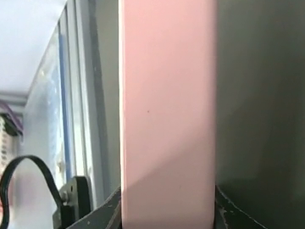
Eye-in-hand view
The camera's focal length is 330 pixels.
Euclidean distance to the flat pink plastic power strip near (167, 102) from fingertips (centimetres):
7.1
